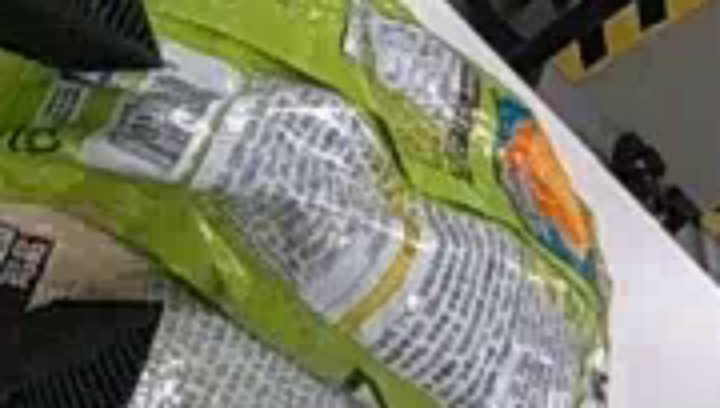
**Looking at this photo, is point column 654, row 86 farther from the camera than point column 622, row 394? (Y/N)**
Y

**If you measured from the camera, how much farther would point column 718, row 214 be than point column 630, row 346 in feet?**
5.9 feet

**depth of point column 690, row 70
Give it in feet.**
7.0 feet

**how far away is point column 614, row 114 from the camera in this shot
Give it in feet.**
7.5 feet

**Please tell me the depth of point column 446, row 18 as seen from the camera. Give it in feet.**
2.0 feet

